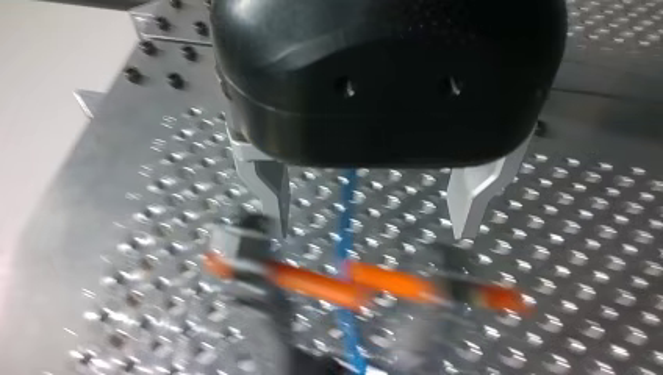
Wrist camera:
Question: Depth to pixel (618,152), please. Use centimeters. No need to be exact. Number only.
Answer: 30

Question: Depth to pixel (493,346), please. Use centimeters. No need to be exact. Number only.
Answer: 22

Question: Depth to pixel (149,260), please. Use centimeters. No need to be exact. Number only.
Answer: 24

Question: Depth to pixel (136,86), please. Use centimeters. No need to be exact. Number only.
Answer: 32

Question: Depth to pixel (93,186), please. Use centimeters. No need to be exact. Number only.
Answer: 27

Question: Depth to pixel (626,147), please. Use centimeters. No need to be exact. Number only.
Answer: 31

